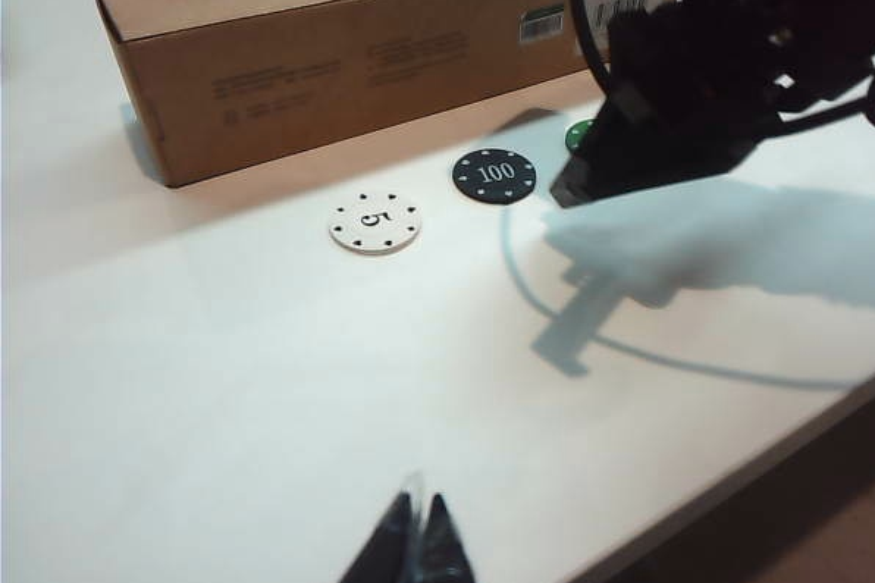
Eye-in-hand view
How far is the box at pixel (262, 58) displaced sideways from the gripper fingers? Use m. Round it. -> Left by 0.08 meters
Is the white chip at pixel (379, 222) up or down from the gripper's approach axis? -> Down
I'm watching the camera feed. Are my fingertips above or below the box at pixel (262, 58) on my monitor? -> Below
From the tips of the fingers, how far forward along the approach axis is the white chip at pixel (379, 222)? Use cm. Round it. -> 18 centimeters
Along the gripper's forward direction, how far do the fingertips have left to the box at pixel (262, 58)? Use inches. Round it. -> 9 inches
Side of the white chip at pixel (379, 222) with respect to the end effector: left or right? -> Left
